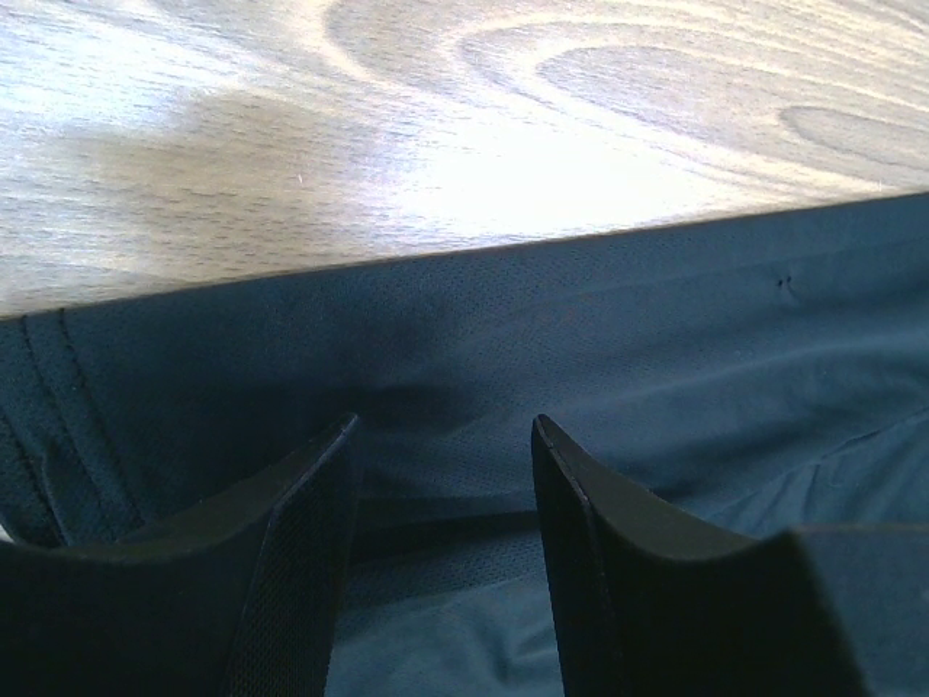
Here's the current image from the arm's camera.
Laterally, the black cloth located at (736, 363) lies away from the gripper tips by one hundred eleven millimetres to the right.
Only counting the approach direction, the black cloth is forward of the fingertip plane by fifty-seven millimetres.
